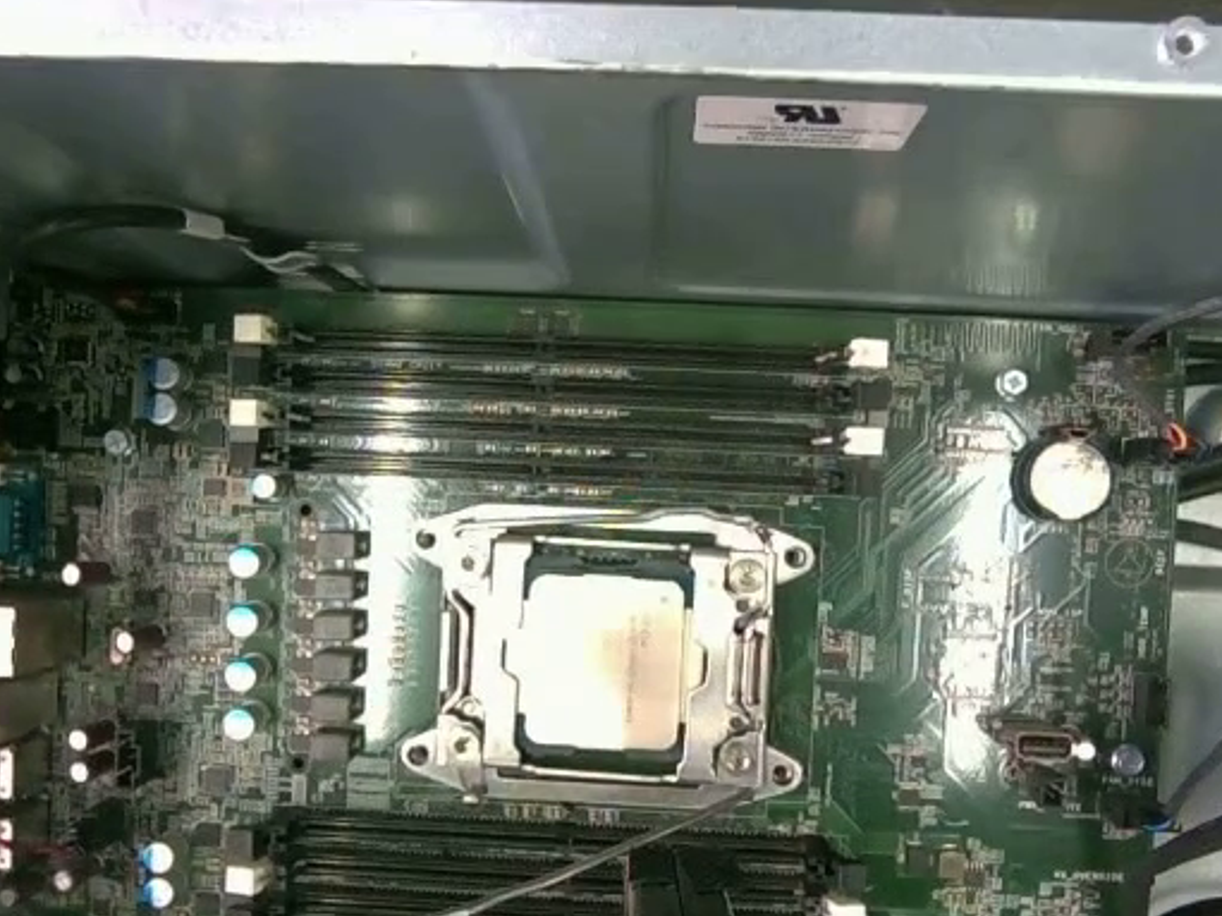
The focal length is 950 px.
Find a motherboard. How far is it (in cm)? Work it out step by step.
Pixel: (460, 591)
Endpoints: (58, 685), (1160, 715)
Size in pixels = √((1160 - 58)² + (715 - 685)²) = 1102 px
Actual size ≈ 28.8 cm
Depth = focal length × actual size / size in pixels = 950 × 28.8 / 1102 = 24.8 cm
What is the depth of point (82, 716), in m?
0.251
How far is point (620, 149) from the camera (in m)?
0.146
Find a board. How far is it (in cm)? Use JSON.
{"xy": [948, 608], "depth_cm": 24.4}
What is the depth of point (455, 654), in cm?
24.3
